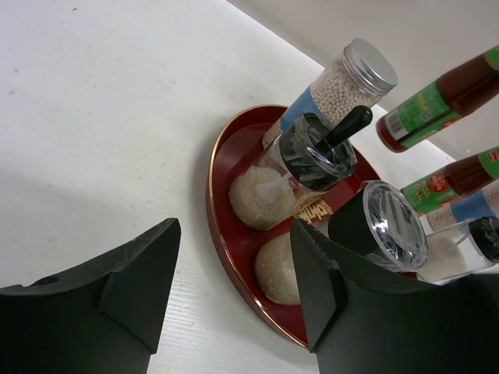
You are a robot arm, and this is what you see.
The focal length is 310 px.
fingertips to the red plate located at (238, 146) under 7 inches? True or false?
=> False.
